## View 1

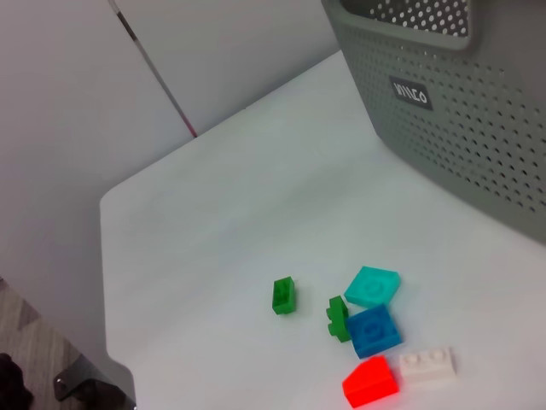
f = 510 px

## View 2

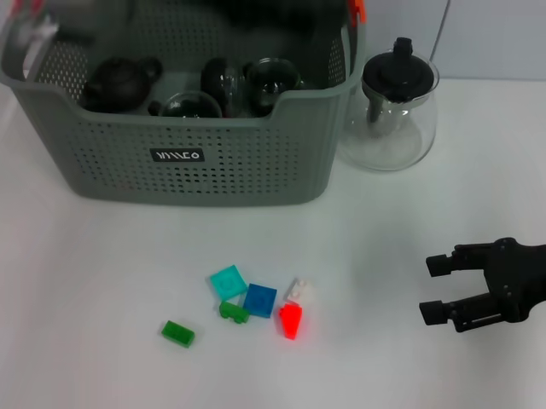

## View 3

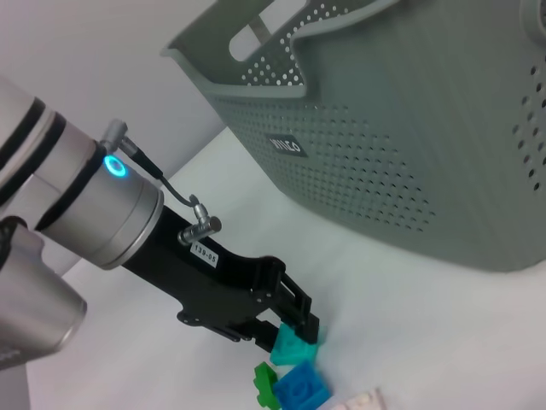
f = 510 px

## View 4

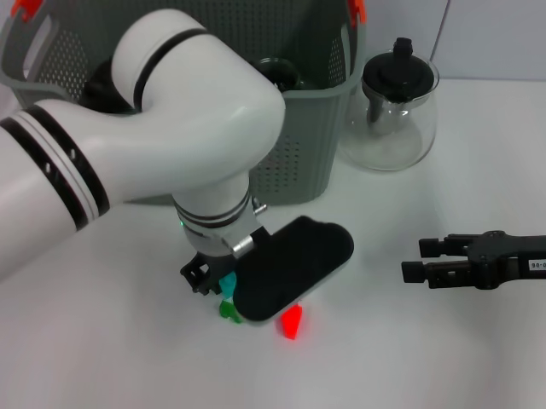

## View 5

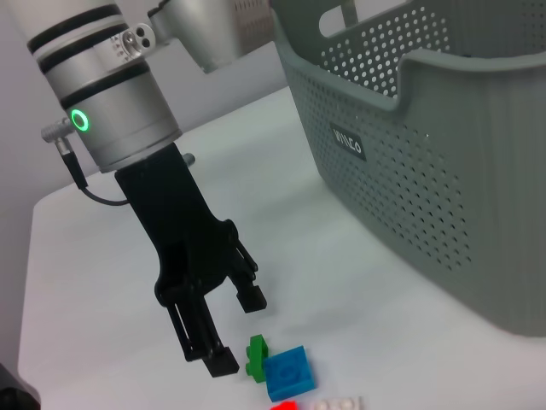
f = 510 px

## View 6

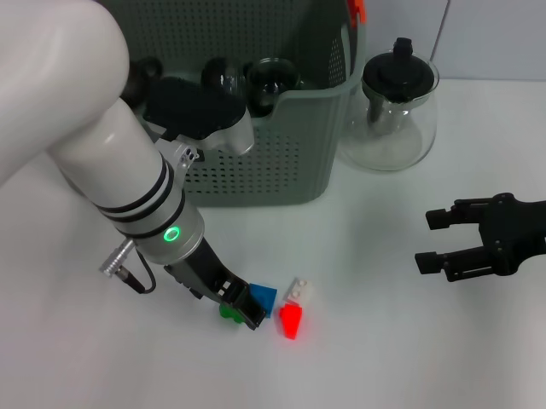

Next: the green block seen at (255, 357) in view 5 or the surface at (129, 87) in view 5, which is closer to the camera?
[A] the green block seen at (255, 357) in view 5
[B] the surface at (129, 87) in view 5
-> [B]
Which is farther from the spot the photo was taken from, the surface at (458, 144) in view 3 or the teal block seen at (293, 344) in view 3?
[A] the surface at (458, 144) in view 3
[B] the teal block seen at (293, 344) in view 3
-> [B]
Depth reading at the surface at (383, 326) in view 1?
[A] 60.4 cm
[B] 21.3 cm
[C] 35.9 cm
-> [C]
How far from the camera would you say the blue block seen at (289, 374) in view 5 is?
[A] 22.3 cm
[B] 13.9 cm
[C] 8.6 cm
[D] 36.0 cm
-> [D]
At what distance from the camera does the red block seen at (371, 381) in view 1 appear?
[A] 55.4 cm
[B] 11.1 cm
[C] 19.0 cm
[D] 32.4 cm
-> [D]
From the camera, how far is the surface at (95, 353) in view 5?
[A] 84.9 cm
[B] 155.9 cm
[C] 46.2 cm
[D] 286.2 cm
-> [C]
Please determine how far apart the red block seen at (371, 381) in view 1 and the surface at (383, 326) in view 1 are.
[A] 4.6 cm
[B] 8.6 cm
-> [A]
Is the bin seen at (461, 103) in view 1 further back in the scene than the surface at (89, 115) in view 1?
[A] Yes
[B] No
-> [B]
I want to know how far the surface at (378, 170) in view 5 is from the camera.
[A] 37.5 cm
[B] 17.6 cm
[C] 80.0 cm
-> [A]
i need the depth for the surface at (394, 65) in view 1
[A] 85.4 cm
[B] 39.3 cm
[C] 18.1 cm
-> [B]
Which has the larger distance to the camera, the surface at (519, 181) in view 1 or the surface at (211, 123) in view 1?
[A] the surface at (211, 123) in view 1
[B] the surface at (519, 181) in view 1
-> [A]
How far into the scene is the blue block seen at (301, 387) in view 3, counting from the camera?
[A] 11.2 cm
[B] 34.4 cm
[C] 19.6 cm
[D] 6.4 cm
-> [B]
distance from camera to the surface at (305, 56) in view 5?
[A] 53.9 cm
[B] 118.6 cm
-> [A]
